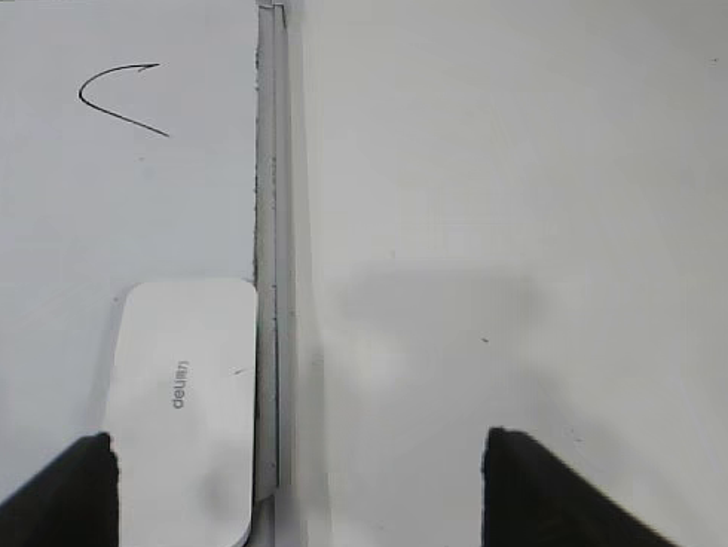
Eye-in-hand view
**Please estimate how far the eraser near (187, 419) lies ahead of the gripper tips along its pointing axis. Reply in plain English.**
Only counting the approach direction, the eraser near (187, 419) is forward of the fingertip plane by 6.0 in.

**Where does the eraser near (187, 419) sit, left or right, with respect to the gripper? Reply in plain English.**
To bring the tool in line with the eraser near (187, 419), nudge it left.

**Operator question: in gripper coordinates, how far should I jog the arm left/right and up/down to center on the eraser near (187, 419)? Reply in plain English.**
To center the eraser near (187, 419) on the tool axis, the gripper moves 1.6 in to the left and 3.2 in down.

